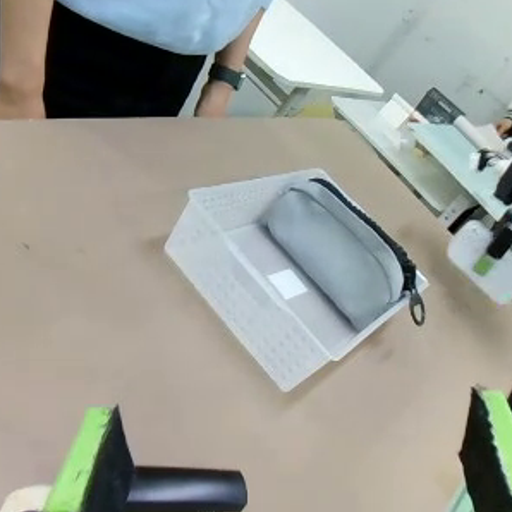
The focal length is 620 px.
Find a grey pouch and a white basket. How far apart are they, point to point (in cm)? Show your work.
Grey pouch: at (342, 249), depth ≈ 72.3 cm
White basket: at (220, 244), depth ≈ 58.0 cm
Difference in the image plane ≈ 13.6 cm
Depth difference = 72.3 − 58.0 = 14.3 cm
Total distance = √(difference in the image plane² + depth difference²) = √(13.6² + 14.3²) = 19.7 cm
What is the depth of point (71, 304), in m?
0.51
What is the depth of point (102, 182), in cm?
65.2
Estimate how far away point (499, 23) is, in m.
2.89
